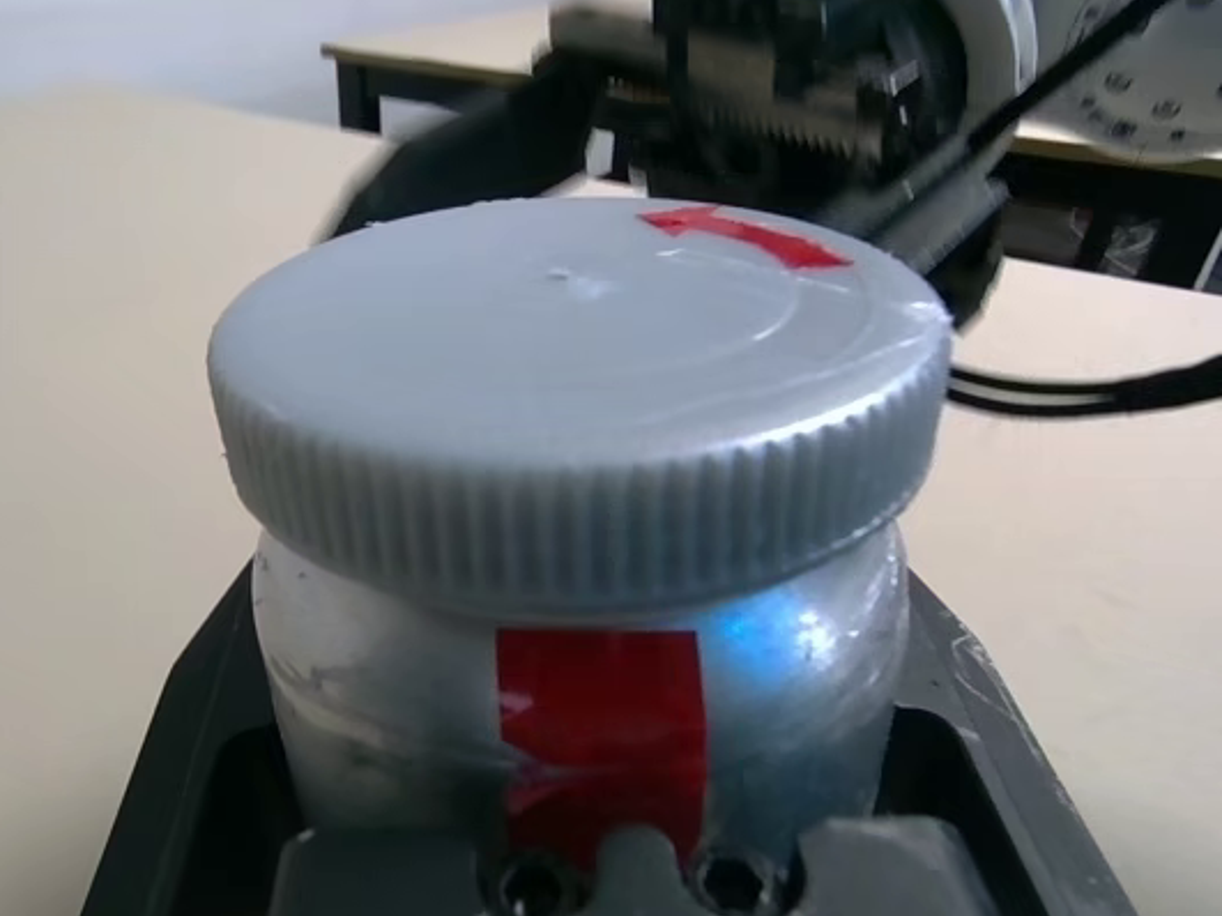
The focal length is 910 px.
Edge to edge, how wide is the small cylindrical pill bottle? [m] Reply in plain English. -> For the small cylindrical pill bottle, the width is 0.057 meters.
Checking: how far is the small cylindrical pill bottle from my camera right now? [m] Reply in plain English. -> The small cylindrical pill bottle has a depth from the camera of 0.065 meters.
